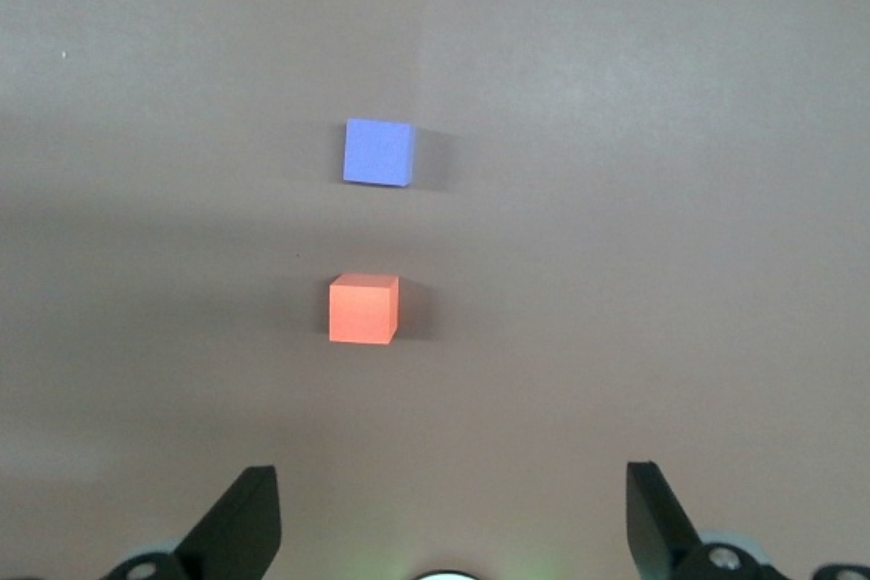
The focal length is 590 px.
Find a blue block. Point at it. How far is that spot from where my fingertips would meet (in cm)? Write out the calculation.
Where the fingertips would meet: pixel (453, 473), depth ~ 16.4 cm
Blue block: pixel (377, 145), depth ~ 57.6 cm
Ahead = object depth - fingertip depth = 57.6 - 16.4 = 41.2 cm
Right of the fingertips ~ -10.1 cm
Down from the fingertips ~ -17.0 cm
Distance = sqrt(ahead**2 + right**2 + down**2) = sqrt(41.2**2 + (-10.1)**2 + (-17.0)**2) = 45.7 cm
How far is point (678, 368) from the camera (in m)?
0.681
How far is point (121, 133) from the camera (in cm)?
63.2
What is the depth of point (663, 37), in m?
0.609
